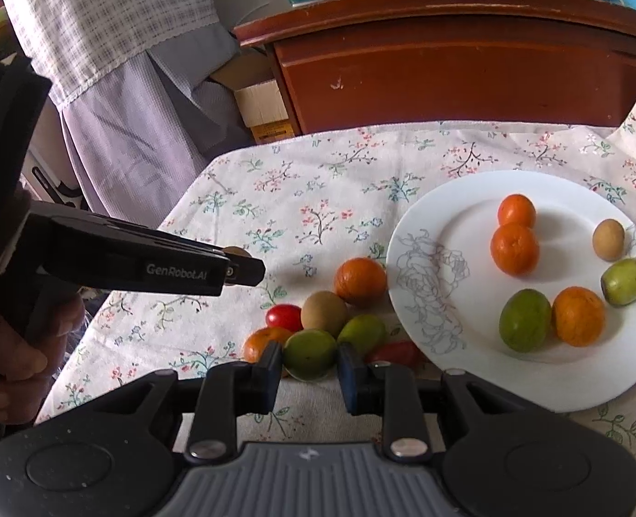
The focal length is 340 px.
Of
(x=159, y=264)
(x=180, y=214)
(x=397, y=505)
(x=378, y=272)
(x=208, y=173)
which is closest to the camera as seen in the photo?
(x=397, y=505)

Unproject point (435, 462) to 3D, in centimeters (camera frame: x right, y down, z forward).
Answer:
(2.2, 3.8, 5.3)

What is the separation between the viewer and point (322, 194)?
13.00 inches

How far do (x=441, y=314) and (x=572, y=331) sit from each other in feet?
0.26

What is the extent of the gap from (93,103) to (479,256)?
0.62m

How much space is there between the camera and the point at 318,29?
0.29 metres

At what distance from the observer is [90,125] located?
0.49 meters

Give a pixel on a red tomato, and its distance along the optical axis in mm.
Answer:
(284, 317), 213 mm

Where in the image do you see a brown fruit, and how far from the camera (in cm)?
(324, 313), 19.9 cm

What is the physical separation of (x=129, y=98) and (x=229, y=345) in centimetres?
48.6

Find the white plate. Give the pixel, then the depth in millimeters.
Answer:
(427, 216), 248 millimeters

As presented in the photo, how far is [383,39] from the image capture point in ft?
0.97

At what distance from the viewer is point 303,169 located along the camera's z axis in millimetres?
372

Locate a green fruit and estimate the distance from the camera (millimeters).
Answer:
[308, 350], 135 millimeters

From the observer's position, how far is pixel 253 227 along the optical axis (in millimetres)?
320

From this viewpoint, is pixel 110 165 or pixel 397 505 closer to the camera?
pixel 397 505

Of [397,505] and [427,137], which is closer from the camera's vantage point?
[397,505]

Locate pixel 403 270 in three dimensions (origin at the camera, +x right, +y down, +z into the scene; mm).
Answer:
(55, 8, 216)

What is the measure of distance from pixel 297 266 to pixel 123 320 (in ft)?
0.55

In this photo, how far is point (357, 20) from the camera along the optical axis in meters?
0.28

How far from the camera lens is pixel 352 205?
0.978 ft
